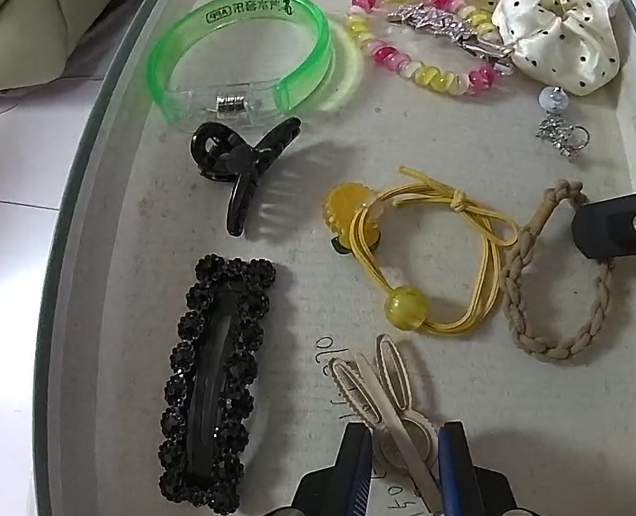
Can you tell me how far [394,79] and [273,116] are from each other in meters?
0.050

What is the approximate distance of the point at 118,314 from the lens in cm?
14.7

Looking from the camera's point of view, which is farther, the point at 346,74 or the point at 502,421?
the point at 346,74

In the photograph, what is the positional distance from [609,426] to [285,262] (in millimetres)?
125

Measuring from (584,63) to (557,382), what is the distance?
137 mm

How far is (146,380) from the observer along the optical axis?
13.9cm

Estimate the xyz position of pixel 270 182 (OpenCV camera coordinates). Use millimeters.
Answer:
(-17, -27, 154)

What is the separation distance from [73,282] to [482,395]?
13.8 cm

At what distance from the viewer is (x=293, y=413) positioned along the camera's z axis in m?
0.130

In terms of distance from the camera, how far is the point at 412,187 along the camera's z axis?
143 millimetres

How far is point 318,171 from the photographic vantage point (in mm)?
154

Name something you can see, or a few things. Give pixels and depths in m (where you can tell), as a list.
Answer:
- band (552, 328)
- beige hair clip (385, 385): 0.128 m
- shallow grey tray (71, 236): 0.128 m
- yellow hair tie (431, 264)

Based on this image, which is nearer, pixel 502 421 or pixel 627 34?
pixel 502 421

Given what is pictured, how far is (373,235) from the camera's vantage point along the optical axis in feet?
0.458

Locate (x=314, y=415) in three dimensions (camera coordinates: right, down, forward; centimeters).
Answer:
(-0.2, 4.8, 12.9)

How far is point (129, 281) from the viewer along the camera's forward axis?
150mm

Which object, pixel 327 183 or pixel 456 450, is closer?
pixel 456 450

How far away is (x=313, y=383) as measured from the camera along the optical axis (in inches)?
5.20
